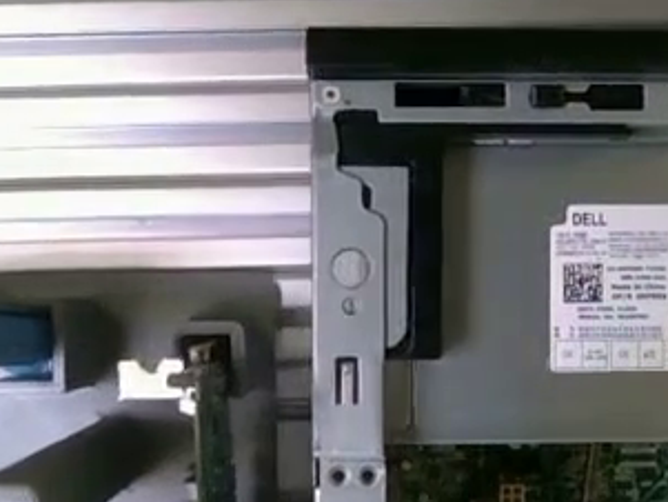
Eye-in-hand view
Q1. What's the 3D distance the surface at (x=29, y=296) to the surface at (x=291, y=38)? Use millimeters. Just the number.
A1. 157

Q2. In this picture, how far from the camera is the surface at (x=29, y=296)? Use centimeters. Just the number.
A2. 38

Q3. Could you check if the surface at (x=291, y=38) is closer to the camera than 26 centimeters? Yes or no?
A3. no

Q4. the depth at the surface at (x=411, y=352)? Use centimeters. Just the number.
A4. 21

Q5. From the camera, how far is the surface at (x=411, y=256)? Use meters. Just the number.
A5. 0.21

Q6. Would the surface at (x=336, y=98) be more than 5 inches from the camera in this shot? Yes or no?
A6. yes

